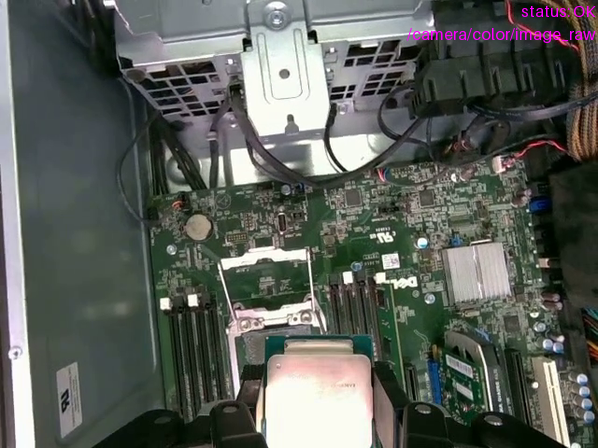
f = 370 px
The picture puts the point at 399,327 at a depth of 28.5cm.
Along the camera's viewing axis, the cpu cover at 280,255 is 28.7cm out.
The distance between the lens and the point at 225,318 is 28.4cm.
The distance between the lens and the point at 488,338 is 28.3cm.
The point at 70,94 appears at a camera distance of 20.5cm.
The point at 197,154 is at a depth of 31.4cm.
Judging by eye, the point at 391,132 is 28.3cm from the camera.
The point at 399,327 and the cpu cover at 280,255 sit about 10.7cm from each other.
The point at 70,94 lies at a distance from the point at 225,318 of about 17.9cm.
